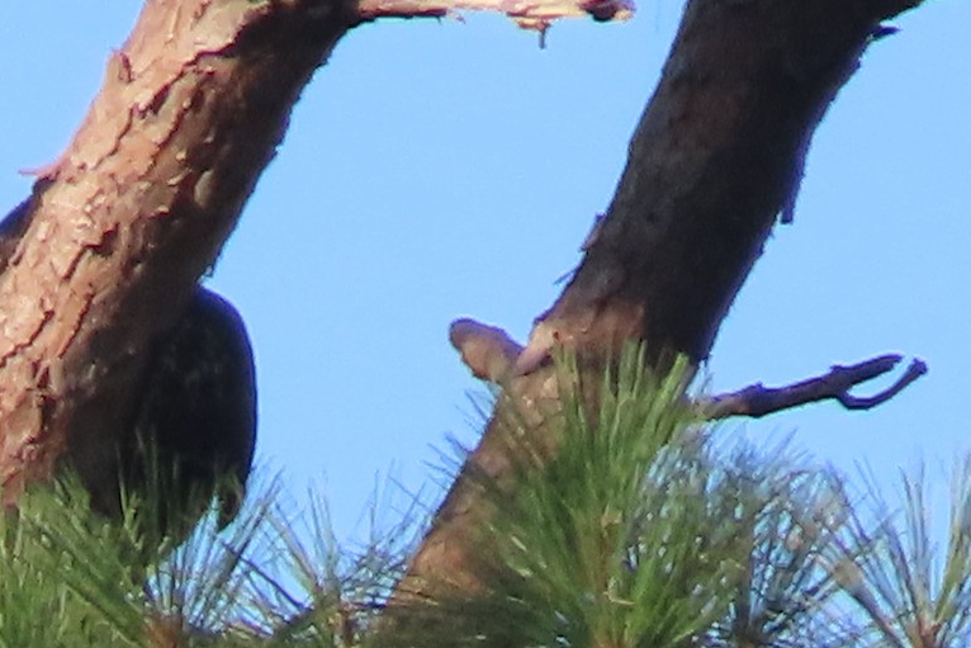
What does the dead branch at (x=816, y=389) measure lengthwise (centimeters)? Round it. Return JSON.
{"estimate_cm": 19}
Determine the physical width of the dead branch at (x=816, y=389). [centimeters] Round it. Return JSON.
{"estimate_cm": 2}
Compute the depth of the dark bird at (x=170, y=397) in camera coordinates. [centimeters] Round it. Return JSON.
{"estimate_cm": 335}
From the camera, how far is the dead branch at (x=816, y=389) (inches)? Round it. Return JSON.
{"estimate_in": 122}
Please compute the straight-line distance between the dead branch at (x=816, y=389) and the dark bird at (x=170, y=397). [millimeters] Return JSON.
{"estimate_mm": 597}
